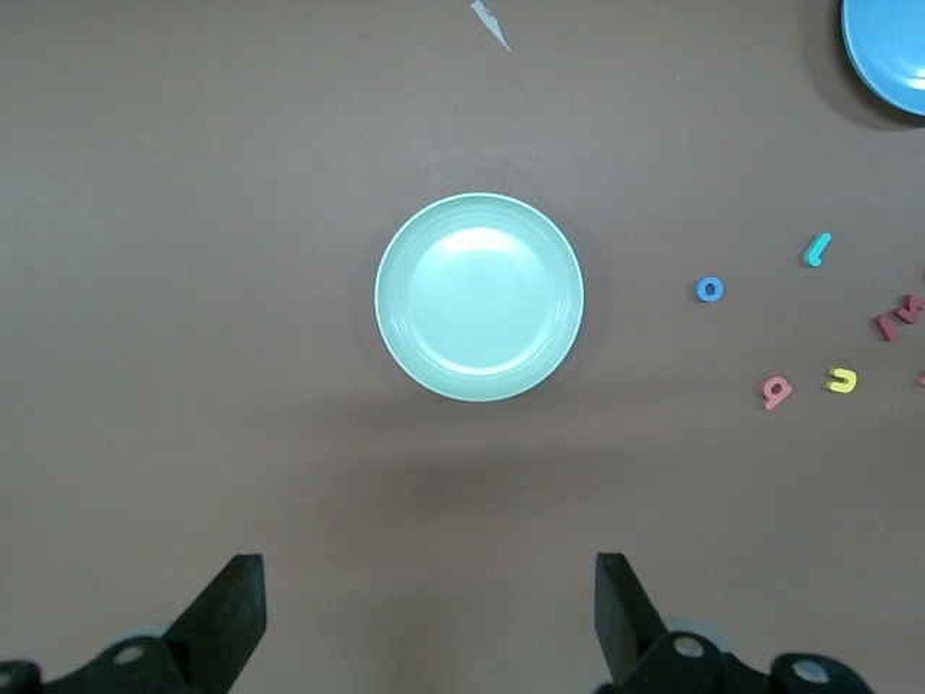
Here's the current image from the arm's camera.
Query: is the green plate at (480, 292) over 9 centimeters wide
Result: yes
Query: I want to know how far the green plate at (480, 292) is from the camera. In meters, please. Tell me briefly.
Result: From where the picture was taken, the green plate at (480, 292) is about 0.552 meters away.
